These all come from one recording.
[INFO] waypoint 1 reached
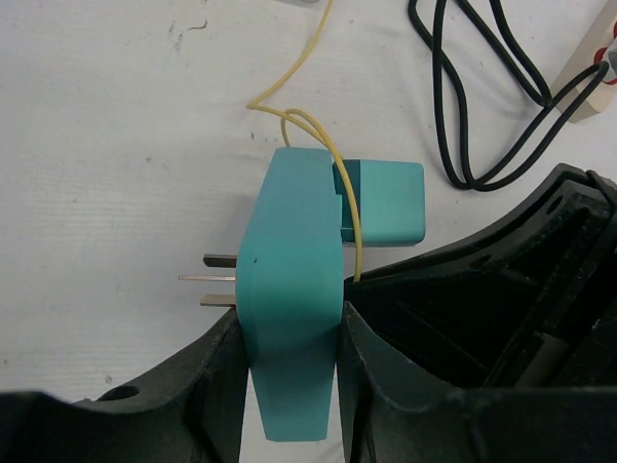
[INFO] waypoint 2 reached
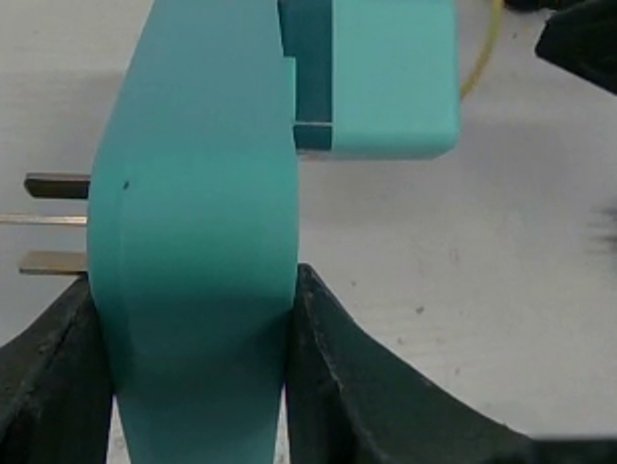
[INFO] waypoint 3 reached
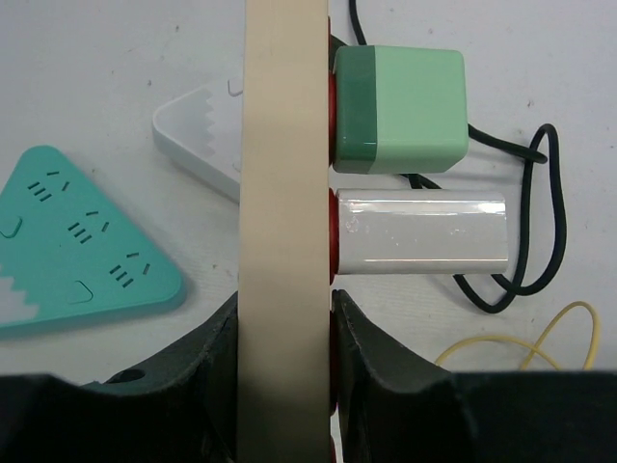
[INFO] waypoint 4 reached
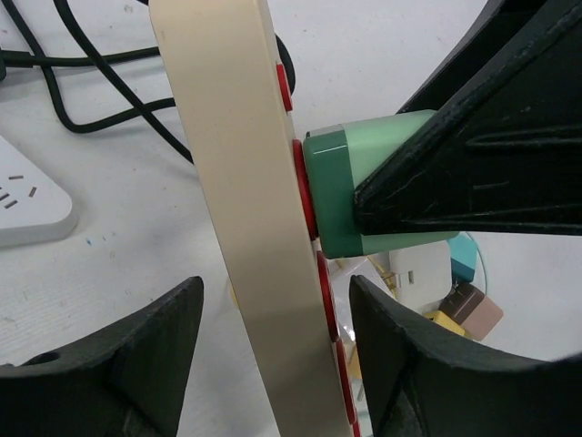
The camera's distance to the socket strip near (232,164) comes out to 4.0 inches.
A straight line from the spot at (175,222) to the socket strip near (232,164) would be 8.1 inches long.
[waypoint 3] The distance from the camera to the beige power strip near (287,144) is 4.9 inches.
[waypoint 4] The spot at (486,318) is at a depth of 13.6 inches.
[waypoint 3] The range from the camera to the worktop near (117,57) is 12.7 inches.
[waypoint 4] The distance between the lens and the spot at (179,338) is 4.5 inches.
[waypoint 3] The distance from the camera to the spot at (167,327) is 10.6 inches.
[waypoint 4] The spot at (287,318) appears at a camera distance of 4.7 inches.
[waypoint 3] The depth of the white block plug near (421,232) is 4.8 inches.
